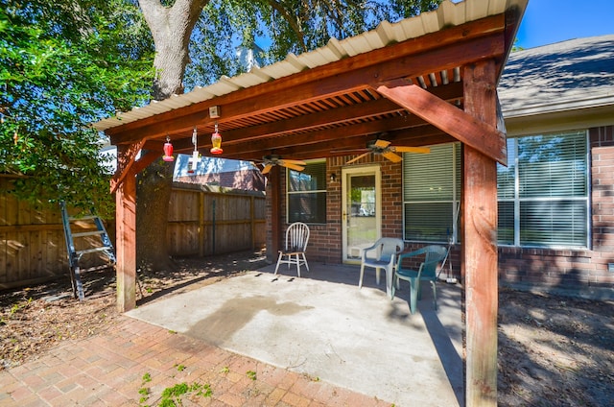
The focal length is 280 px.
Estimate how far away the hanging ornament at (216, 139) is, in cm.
303.4
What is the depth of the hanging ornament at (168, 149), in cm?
312.9
